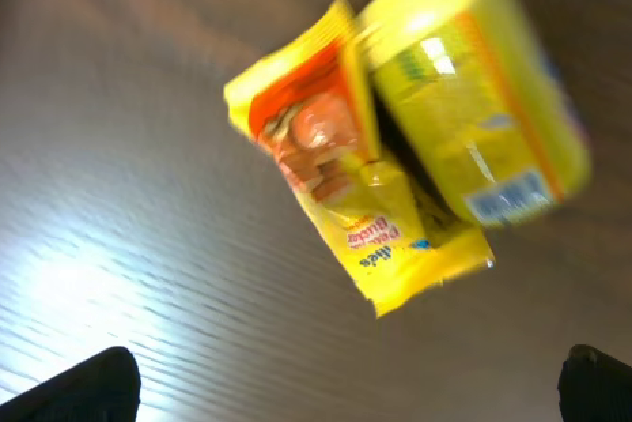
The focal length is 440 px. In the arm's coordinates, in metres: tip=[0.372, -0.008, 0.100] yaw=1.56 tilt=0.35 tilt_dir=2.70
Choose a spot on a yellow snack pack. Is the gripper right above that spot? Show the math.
Yellow snack pack: pixel (402, 247)
Spot straight below the gripper: (306, 267)
Error right in the picture ~ 0.033 m
Error up in the picture ~ 0.016 m
Picture right, in the arm's axes = (cos(yaw), sin(yaw)) = (cos(1.56), sin(1.56)) = (0.011, 1.000)
Picture up, in the arm's axes = (-sin(yaw), cos(yaw)) = (-1.000, 0.011)
Move = error right * picture right + error up * picture up = 0.033 * (0.011, 1.000) + 0.016 * (-1.000, 0.011) = (-0.016, 0.033) m
Target = tip + move = (0.372, -0.008) + (-0.016, 0.033) = (0.356, 0.025) m
Length of the move = sqrt((-0.016)**2 + 0.033**2) = 0.037 m
Lined up (within 0.02 m)? 0.037 >= 0.02, so no
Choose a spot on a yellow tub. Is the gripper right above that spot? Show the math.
Yellow tub: pixel (475, 98)
Spot straight below the gripper: (306, 267)
Error right in the picture ~ 0.051 m
Error up in the picture ~ 0.069 m
Picture right, in the arm's axes = (cos(yaw), sin(yaw)) = (cos(1.56), sin(1.56)) = (0.011, 1.000)
Picture up, in the arm's axes = (-sin(yaw), cos(yaw)) = (-1.000, 0.011)
Move = error right * picture right + error up * picture up = 0.051 * (0.011, 1.000) + 0.069 * (-1.000, 0.011) = (-0.068, 0.052) m
Target = tip + move = (0.372, -0.008) + (-0.068, 0.052) = (0.304, 0.044) m
Length of the move = sqrt((-0.068)**2 + 0.052**2) = 0.086 m
Lined up (within 0.02 m)? 0.086 >= 0.02, so no
